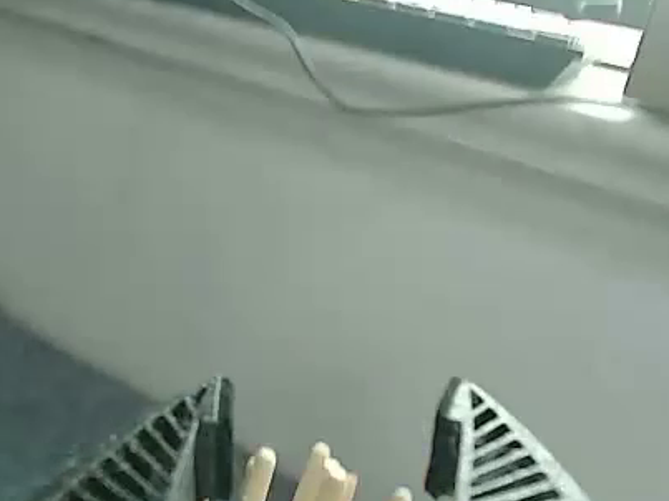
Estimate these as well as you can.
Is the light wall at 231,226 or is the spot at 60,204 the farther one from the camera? the spot at 60,204
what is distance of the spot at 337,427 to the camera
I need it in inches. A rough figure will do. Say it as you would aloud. eighteen inches
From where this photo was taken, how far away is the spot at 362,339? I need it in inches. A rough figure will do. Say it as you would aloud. seventeen inches
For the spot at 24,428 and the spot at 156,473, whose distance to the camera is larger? the spot at 24,428
